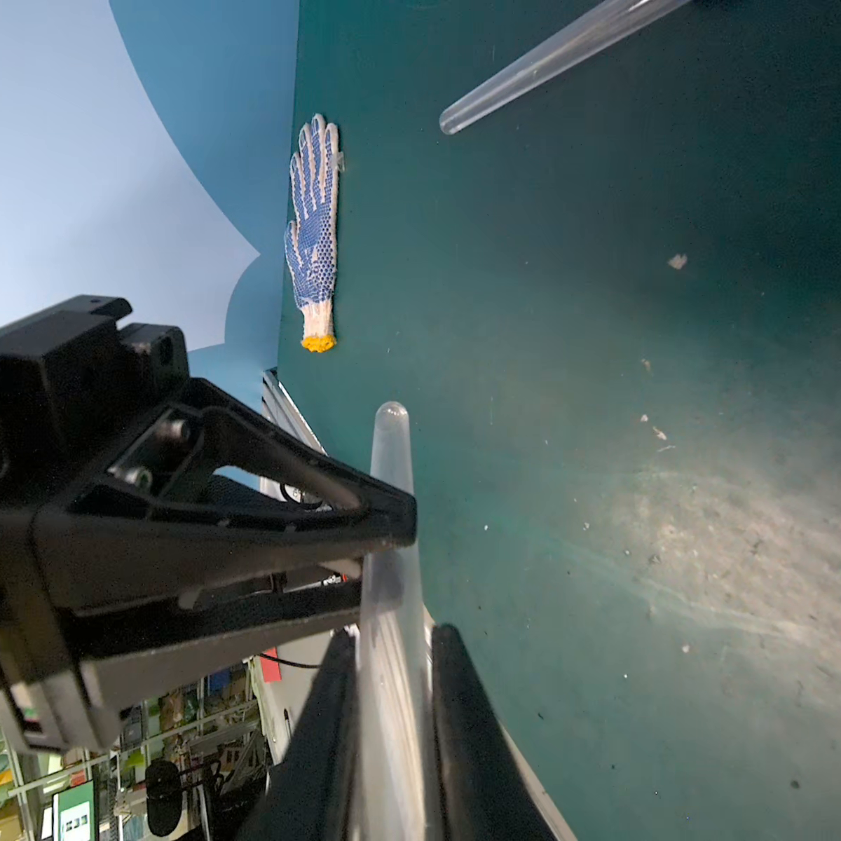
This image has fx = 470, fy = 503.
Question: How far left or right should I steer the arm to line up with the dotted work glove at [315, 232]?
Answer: Left 7.2 centimetres.

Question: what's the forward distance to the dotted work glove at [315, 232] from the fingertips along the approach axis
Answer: About 41.8 centimetres.

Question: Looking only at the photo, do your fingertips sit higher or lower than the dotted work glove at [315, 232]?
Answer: Lower.

